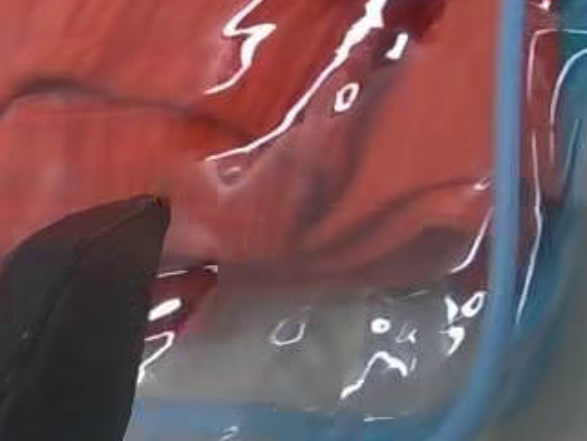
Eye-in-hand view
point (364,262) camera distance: 11.4cm
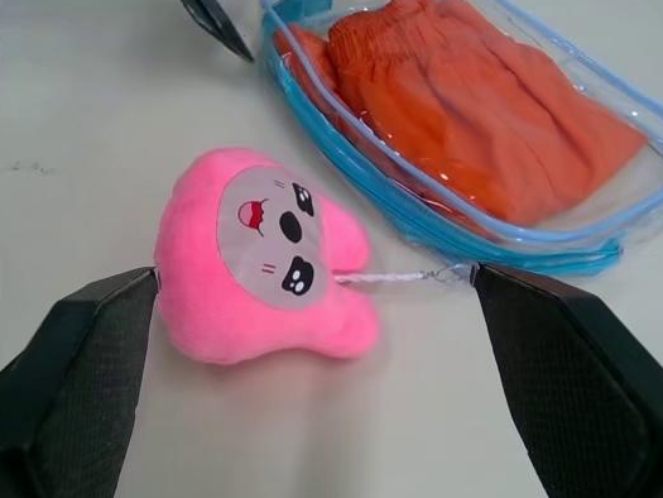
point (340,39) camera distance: 30.8cm
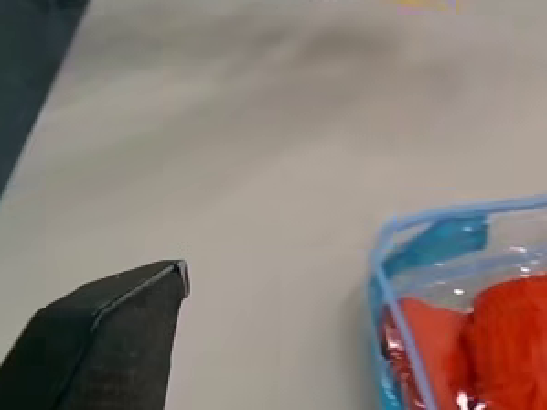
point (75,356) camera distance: 7.0cm
